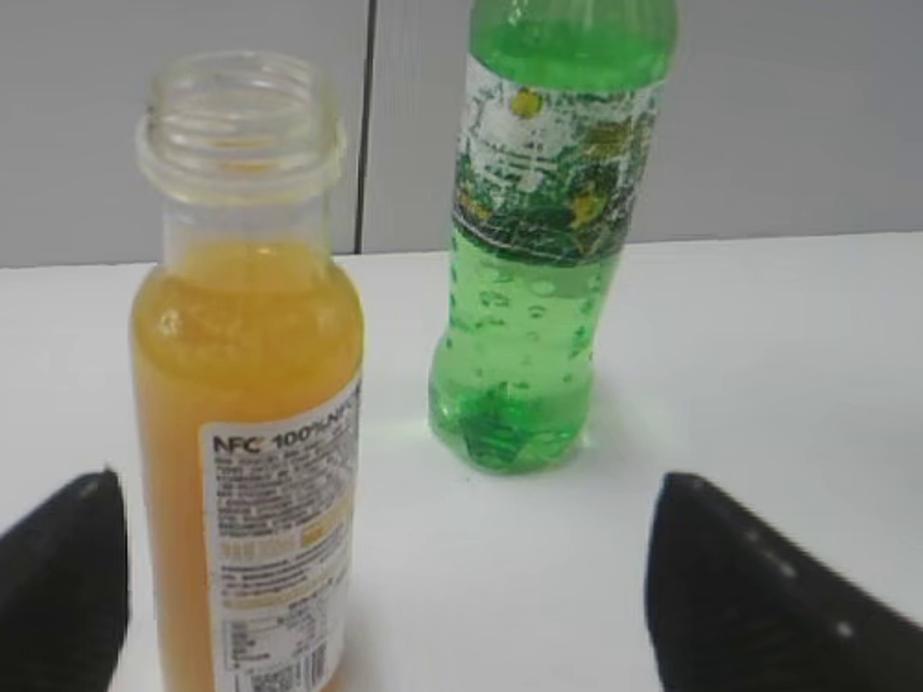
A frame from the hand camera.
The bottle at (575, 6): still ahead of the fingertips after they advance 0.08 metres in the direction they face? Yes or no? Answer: yes
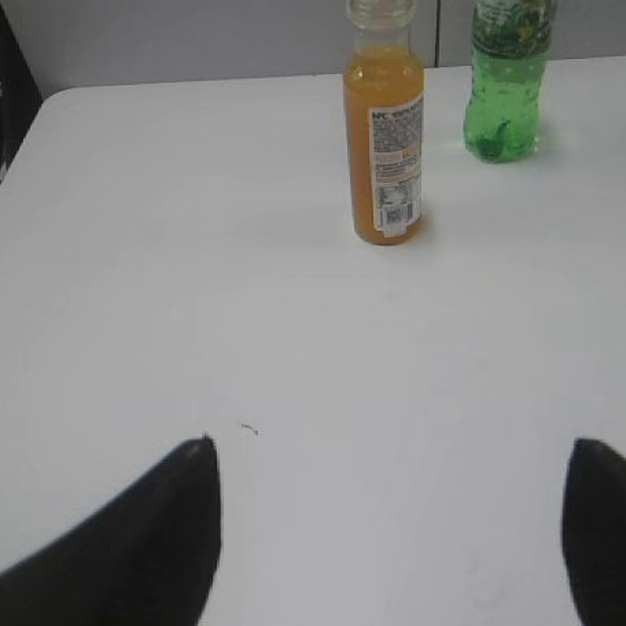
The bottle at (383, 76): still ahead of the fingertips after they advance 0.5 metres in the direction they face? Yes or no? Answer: no
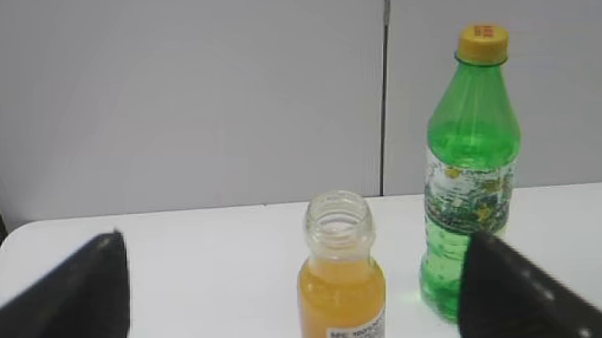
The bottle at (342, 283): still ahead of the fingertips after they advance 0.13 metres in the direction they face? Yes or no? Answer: yes
